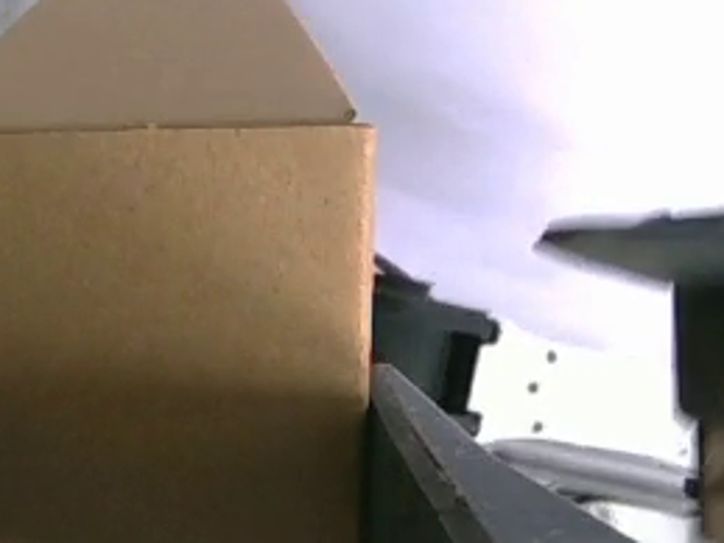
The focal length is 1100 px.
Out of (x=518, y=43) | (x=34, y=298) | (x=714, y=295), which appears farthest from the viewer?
(x=518, y=43)

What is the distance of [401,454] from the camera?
113mm

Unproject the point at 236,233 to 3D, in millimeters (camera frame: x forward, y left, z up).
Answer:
(120, 14, 4)

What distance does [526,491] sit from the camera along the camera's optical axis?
0.10 m

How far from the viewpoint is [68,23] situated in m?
0.17

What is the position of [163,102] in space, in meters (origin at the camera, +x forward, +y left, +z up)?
(0.125, 0.023, 0.020)

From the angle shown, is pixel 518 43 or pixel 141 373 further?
pixel 518 43

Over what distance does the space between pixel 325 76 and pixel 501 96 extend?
64.9 cm

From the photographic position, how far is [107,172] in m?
0.12

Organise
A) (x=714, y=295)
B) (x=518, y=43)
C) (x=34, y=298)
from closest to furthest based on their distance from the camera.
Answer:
(x=34, y=298) < (x=714, y=295) < (x=518, y=43)

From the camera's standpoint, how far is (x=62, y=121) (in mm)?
115

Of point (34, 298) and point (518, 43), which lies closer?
point (34, 298)

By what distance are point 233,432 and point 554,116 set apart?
26.54 inches

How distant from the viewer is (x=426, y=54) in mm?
765

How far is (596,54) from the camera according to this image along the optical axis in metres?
0.75

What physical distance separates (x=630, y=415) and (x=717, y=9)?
0.28 metres

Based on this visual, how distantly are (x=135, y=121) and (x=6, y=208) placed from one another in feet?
0.06

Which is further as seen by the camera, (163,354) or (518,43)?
(518,43)

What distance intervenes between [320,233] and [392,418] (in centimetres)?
2.2

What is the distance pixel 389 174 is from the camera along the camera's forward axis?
32.26 inches

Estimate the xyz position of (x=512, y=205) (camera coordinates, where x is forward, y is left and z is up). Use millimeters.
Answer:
(818, -107, 48)

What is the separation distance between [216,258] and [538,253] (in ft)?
2.39

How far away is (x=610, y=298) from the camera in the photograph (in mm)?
846
